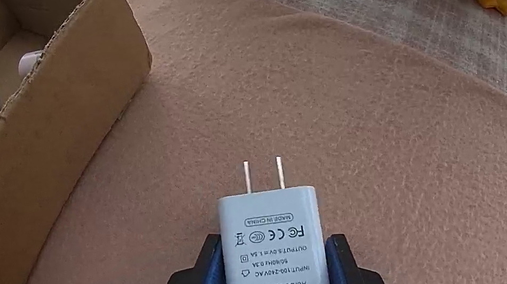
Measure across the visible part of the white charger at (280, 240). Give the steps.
Real size ≈ 3.4 cm
Endpoints: (222, 248), (322, 235)
Size in pixels = sqrt((322 - 222)^2 + (248 - 235)^2) = 101 px
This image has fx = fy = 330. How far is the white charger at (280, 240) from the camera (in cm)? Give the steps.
Depth = focal length * real size / size in pixels = 330 * 3.4 / 101 = 11.1 cm
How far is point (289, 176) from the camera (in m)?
0.139
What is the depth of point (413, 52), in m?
0.165
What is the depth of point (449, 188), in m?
0.134
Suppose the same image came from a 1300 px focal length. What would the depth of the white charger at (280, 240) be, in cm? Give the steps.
Depth = focal length * real size / size in pixels = 1300 * 3.4 / 101 = 43.8 cm
